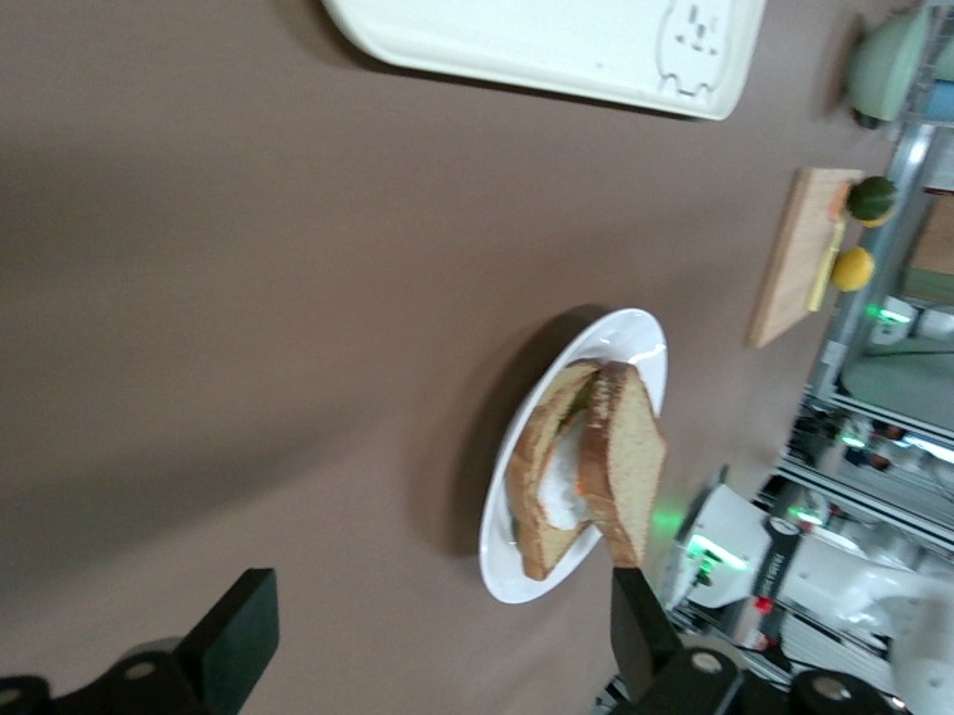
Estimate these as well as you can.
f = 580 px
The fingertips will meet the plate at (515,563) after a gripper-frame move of 3 centimeters right, 10 centimeters down and 23 centimeters forward.
